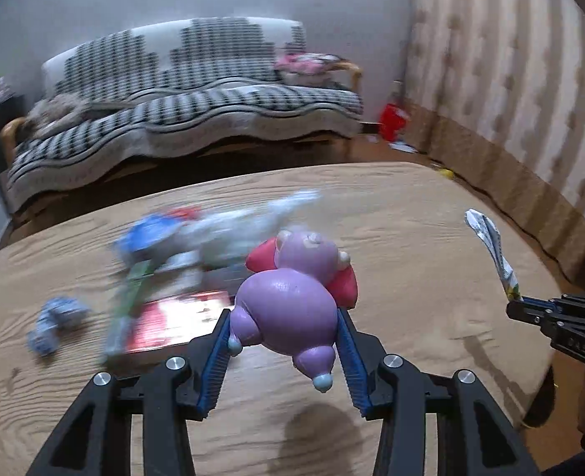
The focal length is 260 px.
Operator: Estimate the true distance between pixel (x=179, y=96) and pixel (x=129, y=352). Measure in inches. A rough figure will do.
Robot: 42 inches
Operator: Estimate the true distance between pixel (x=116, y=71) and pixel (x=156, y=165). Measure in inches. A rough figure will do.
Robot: 29 inches
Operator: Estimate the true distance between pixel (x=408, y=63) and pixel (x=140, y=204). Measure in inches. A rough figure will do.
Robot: 97 inches
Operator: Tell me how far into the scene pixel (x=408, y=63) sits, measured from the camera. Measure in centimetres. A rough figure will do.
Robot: 175 centimetres
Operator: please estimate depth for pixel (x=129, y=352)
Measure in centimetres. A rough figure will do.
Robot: 16 centimetres
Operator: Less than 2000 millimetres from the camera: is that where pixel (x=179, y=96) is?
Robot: Yes
